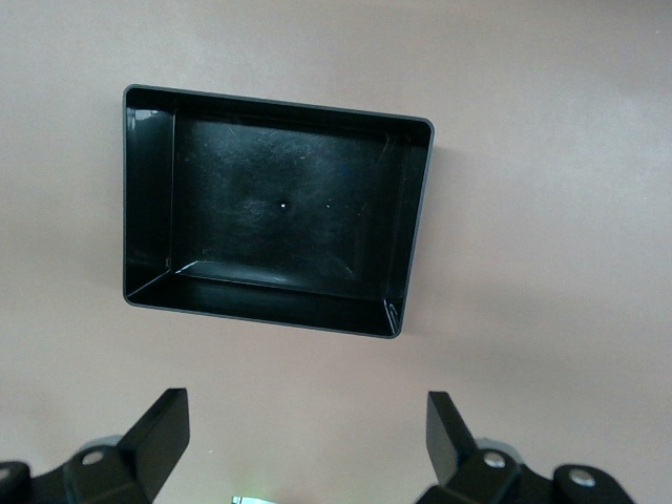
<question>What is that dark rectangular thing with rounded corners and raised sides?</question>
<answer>It's a shallow black tray or bin.</answer>
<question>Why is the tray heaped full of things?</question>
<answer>It isn't full; the tray looks empty.</answer>
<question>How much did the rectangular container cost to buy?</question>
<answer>I can't tell its price from a photo.</answer>
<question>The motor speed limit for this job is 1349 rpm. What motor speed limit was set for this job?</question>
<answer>The motor speed limit is 1349 rpm.</answer>
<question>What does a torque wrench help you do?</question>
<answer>It helps you tighten a bolt or nut to a chosen torque.</answer>
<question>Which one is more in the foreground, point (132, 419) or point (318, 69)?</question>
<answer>point (318, 69)</answer>
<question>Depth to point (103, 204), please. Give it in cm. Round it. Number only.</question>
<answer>54</answer>
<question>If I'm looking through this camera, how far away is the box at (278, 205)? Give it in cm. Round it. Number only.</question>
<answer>53</answer>
